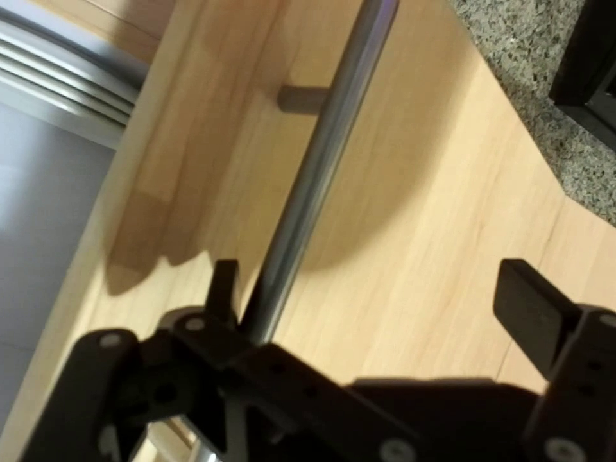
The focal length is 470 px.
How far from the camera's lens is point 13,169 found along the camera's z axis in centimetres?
47.5

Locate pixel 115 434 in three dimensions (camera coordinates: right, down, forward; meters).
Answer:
(-0.033, 0.035, 0.080)

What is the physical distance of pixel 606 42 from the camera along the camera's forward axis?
77.9 cm

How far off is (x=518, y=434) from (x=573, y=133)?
92.4cm

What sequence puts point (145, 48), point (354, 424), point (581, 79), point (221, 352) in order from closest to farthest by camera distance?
point (354, 424), point (221, 352), point (145, 48), point (581, 79)

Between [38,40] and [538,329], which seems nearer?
[538,329]

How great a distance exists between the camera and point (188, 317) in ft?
0.37

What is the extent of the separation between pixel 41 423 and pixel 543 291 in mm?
129

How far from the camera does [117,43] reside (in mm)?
259

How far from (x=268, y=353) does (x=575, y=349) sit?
2.53 inches

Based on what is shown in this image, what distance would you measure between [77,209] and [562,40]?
0.81m

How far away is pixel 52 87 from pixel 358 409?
0.941 ft

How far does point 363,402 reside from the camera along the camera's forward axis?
8.0cm

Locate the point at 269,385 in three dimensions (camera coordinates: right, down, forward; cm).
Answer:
(-0.7, 2.8, 8.6)

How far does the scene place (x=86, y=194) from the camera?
511mm

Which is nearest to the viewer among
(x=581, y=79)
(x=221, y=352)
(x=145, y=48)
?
(x=221, y=352)

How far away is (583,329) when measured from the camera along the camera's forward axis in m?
0.11

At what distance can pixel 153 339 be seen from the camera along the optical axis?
114 mm

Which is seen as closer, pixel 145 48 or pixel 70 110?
pixel 145 48

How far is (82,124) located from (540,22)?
0.74 metres

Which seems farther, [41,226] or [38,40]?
[41,226]

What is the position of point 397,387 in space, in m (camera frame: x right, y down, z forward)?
(0.018, 0.032, 0.098)

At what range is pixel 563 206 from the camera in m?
0.44
